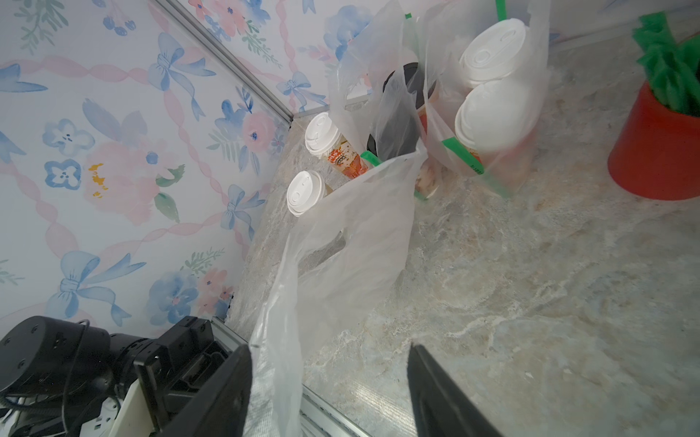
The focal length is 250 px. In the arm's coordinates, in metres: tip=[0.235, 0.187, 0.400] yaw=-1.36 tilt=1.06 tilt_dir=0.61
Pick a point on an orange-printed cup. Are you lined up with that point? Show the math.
Orange-printed cup: at (329, 146)
Where the gripper would land if lowered straight down: (480, 355)
Offset right in the image ~ -0.163 m
Offset up in the image ~ 0.343 m
Image right, in the arm's axes = (cos(yaw), sin(yaw)) = (cos(-1.36), sin(-1.36)) = (0.209, -0.978)
Image up, in the arm's axes = (-sin(yaw), cos(yaw)) = (0.978, 0.209)
Move = offset right * image right + offset up * image up = -0.163 * (0.209, -0.978) + 0.343 * (0.978, 0.209) = (0.301, 0.231) m
Target = tip + move = (0.235, 0.187) + (0.301, 0.231) = (0.536, 0.418) m
Length of the move = sqrt(0.301**2 + 0.231**2) = 0.379 m
Lined up (within 0.02 m)? 0.379 >= 0.02, so no
